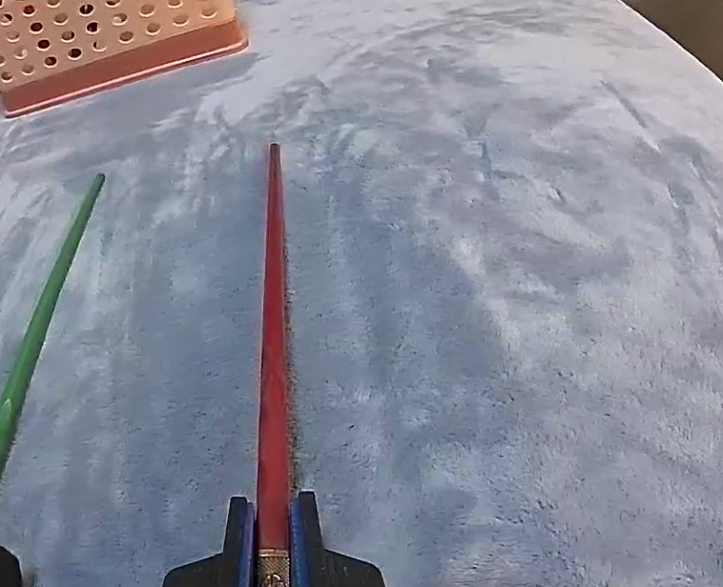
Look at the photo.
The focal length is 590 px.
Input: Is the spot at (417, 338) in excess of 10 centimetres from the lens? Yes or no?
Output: yes
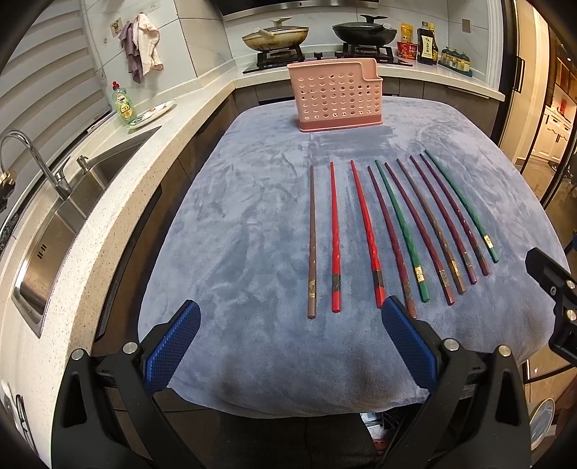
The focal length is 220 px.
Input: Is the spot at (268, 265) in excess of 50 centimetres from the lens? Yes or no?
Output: no
